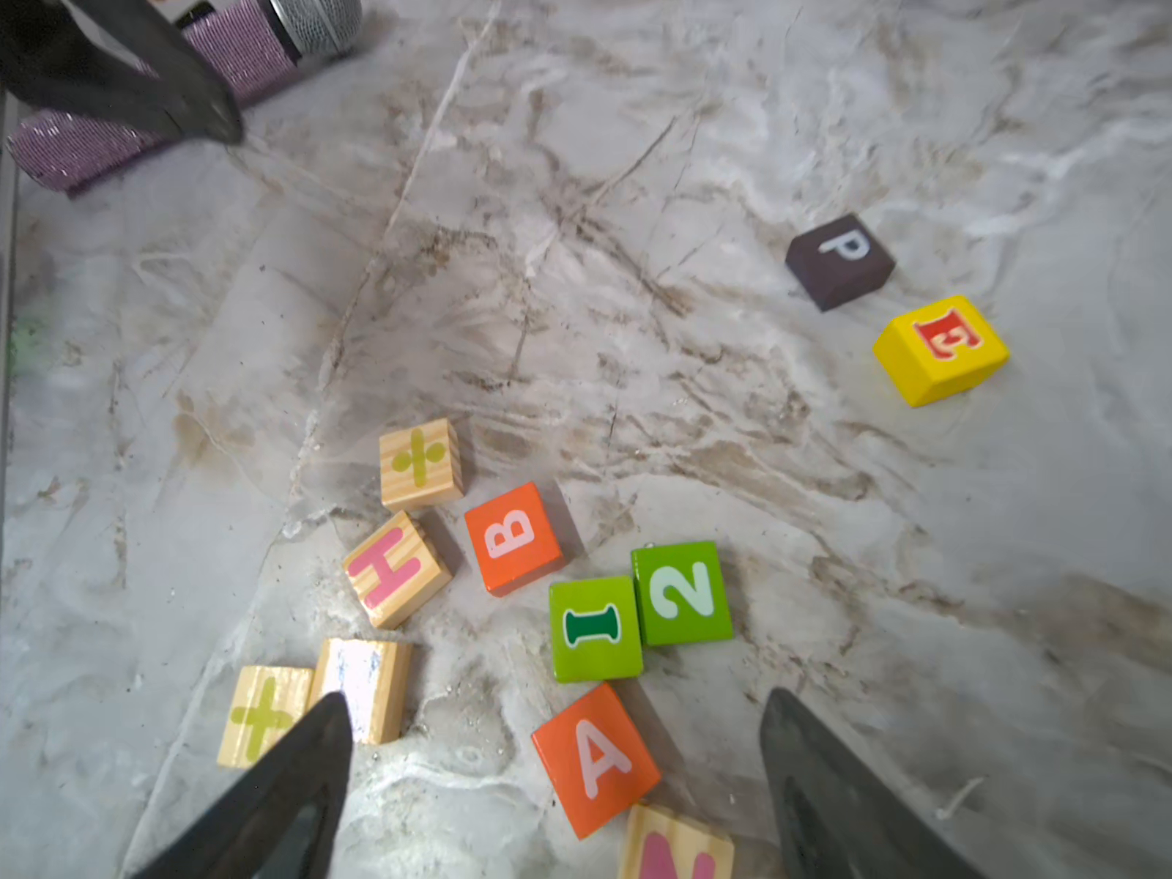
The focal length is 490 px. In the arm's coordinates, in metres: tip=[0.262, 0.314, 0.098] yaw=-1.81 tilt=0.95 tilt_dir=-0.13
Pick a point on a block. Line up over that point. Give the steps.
Block: at (594, 755)
Going straight down, the gripper lands at: (591, 714)
Gap right in the image: about 0.001 m
Gap up in the image: about -0.010 m
Image right, in the arm's axes = (cos(yaw), sin(yaw)) = (cos(-1.81), sin(-1.81)) = (-0.237, -0.972)
Image up, in the arm's axes = (-sin(yaw), cos(yaw)) = (0.972, -0.237)
Move = gap right * image right + gap up * image up = 0.001 * (-0.237, -0.972) + (-0.010) * (0.972, -0.237) = (-0.010, 0.001) m
Target = tip + move = (0.262, 0.314) + (-0.010, 0.001) = (0.252, 0.315) m
Distance to move = sqrt((-0.010)^2 + 0.001^2) = 0.010 m
Lined up already (within 0.02 m)? 0.010 < 0.02, so yes
